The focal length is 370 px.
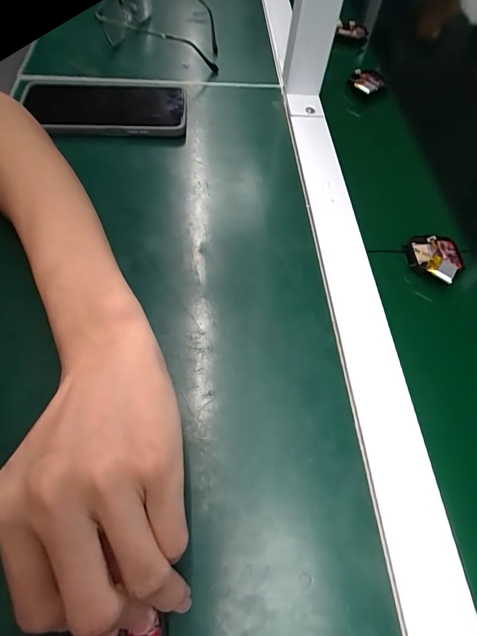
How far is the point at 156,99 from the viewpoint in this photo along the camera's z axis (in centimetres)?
38.5

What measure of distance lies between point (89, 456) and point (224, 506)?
101 mm

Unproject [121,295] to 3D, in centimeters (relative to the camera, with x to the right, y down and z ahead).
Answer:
(-6.7, -1.3, 21.1)

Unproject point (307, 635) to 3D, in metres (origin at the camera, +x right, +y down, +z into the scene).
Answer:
(0.035, 0.162, 0.189)

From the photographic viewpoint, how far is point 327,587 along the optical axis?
20.0 cm

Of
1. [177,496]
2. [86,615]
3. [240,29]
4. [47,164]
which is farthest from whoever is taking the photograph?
[240,29]

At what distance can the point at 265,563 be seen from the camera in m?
0.204

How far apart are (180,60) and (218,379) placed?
1.250 feet

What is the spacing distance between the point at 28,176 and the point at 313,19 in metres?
0.415

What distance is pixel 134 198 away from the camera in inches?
12.87

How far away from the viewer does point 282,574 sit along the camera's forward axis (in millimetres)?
202

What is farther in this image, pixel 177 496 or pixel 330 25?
pixel 330 25

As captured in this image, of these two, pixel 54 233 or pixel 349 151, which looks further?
pixel 349 151

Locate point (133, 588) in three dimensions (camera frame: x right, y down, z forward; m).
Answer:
(-0.042, 0.107, 0.146)

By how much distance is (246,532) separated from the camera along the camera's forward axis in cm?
21.1

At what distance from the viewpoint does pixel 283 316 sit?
11.26 inches

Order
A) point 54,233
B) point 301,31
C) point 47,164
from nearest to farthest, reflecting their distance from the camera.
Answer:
point 54,233 → point 47,164 → point 301,31

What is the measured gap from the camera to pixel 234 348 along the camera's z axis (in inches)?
10.69

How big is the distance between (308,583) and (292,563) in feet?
0.038

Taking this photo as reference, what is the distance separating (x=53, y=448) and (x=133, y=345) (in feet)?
0.210

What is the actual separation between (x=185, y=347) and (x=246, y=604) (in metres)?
0.152

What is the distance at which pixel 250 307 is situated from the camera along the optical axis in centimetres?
29.2
